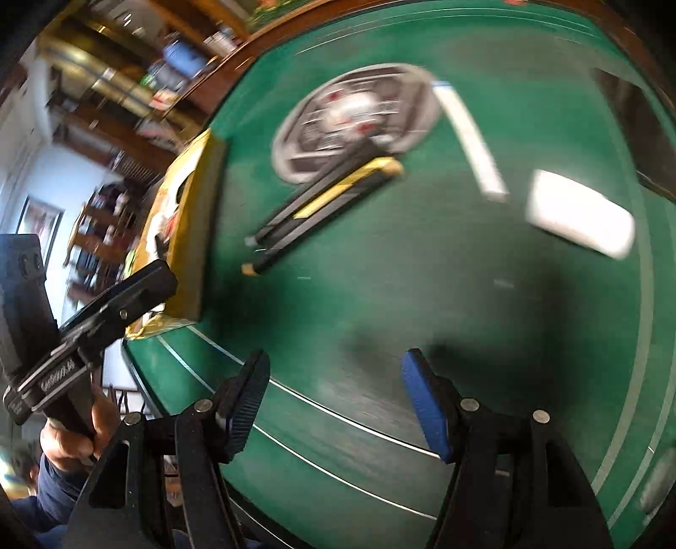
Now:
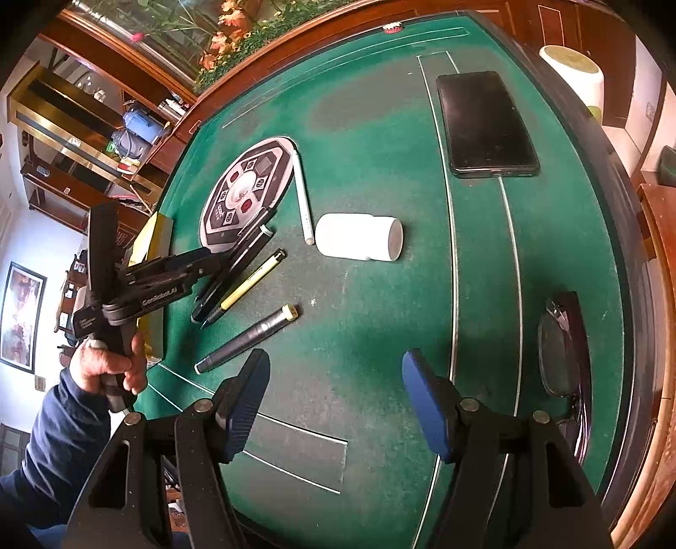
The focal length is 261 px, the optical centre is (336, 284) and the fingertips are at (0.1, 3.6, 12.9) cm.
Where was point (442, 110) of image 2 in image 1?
[609, 104]
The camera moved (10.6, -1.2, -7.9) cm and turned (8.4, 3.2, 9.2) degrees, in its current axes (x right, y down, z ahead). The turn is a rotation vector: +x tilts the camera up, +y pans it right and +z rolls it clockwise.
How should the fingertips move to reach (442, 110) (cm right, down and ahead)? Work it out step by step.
In image 1: (609, 104)
Lens distortion: too large to triangulate
Depth ≈ 19.7 cm
Right of the camera ≈ 10.4 cm
Down from the camera ≈ -17.1 cm
Offset = (right, down, depth) - fingertips = (10.4, -17.1, 19.7) - (0.1, 3.6, 12.9) = (10.3, -20.7, 6.8) cm
Between the fingers? no
